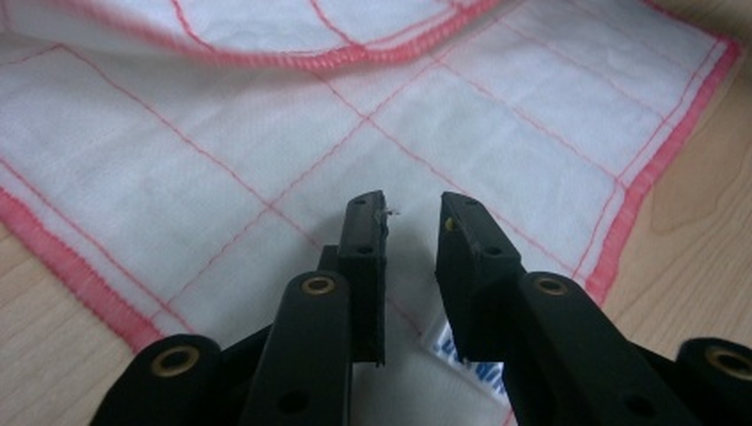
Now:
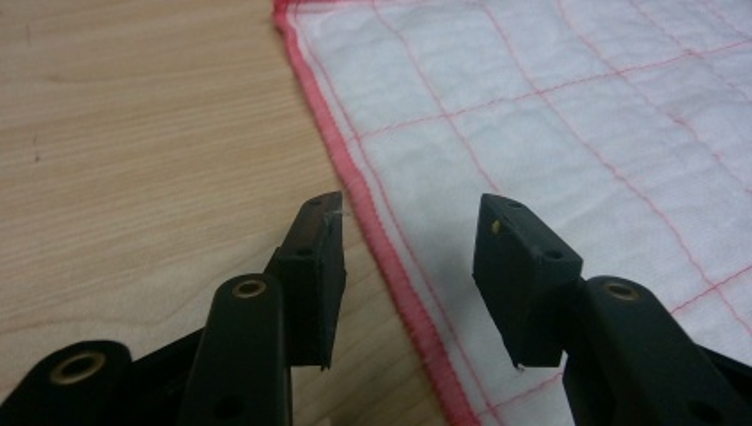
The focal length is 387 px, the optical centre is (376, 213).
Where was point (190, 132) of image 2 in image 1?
out of view
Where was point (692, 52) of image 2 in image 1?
out of view
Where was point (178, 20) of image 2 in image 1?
out of view
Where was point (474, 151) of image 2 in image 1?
[132, 128]
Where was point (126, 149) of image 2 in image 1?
out of view
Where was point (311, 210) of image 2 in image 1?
on the gripper
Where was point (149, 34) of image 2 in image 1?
out of view
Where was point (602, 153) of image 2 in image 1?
[293, 104]
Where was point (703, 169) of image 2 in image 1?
[400, 104]
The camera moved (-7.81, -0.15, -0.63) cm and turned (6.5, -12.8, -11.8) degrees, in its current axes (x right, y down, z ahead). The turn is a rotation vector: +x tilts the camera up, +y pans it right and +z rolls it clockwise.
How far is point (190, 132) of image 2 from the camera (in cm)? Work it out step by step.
In image 1: out of view, so can't triangulate
Depth ≈ 13.6 cm
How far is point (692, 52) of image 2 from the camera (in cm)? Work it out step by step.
In image 1: out of view, so can't triangulate
Depth ≈ 18.8 cm
